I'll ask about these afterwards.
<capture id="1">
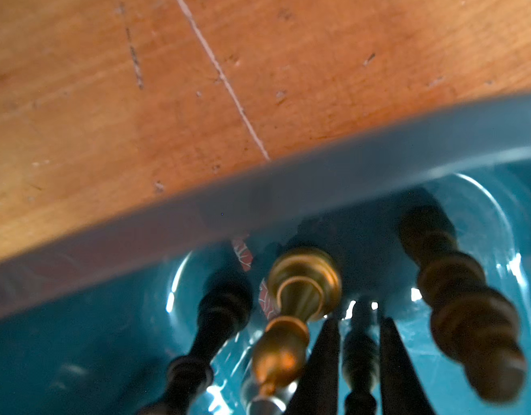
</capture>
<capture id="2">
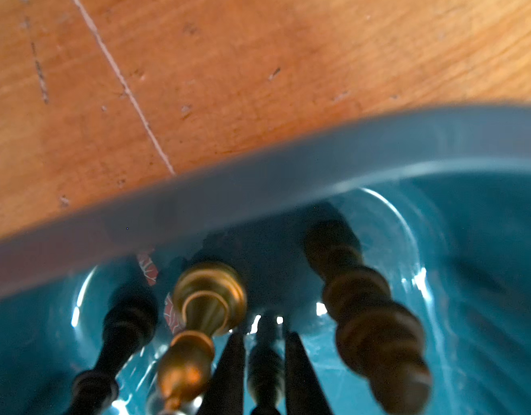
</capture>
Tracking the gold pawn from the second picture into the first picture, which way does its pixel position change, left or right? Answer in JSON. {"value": "right"}
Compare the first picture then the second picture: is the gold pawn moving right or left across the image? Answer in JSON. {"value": "left"}
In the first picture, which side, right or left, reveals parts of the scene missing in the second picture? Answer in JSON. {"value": "left"}
